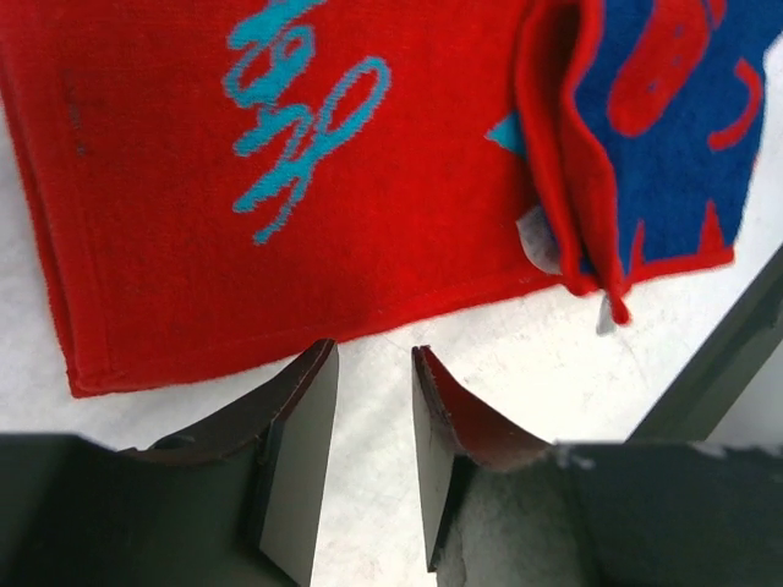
[request] how much distance between gripper fingers and the red towel at column 259, row 180
[inches]
[reply] 2.4
